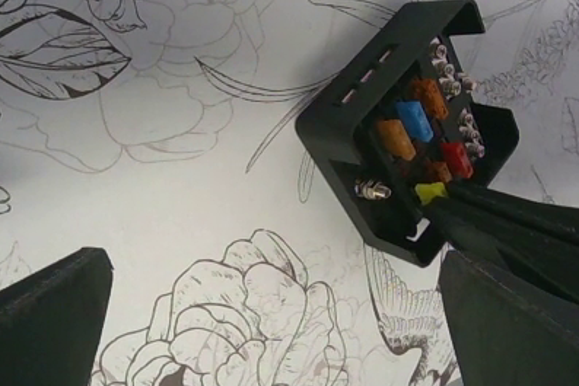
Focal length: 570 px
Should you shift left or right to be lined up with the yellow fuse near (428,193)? right
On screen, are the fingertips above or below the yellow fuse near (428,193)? below
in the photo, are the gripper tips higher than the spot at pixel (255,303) yes
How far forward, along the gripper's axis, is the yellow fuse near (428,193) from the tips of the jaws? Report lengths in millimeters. 74 millimeters
